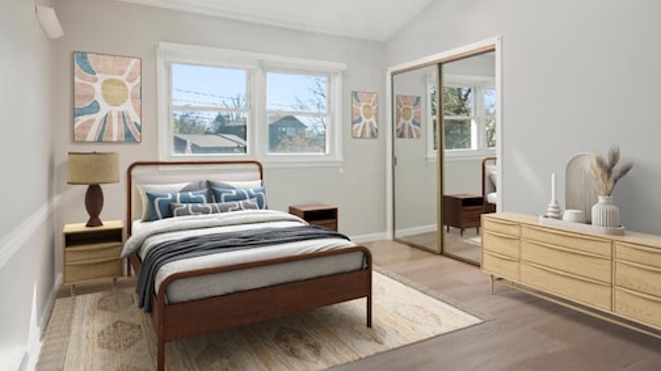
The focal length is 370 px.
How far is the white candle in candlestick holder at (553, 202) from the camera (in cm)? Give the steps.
Edges: (552, 173), (552, 219)
Physical span ~ 36.6 cm
Span in pixels = 219 - 173 = 46 px
Distance from the camera = focal length * physical span / span in pixels = 370 * 36.6 / 46 = 294.4 cm
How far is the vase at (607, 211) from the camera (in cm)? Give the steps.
Edges: (605, 195), (605, 228)
Physical span ~ 22.7 cm
Span in pixels = 228 - 195 = 33 px
Distance from the camera = focal length * physical span / span in pixels = 370 * 22.7 / 33 = 254.5 cm
